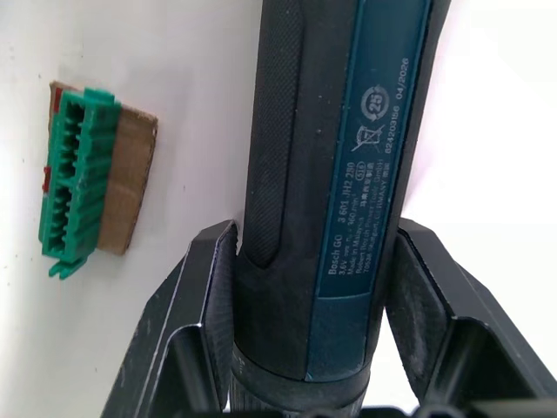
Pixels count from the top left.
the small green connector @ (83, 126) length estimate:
5cm
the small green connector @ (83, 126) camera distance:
8cm
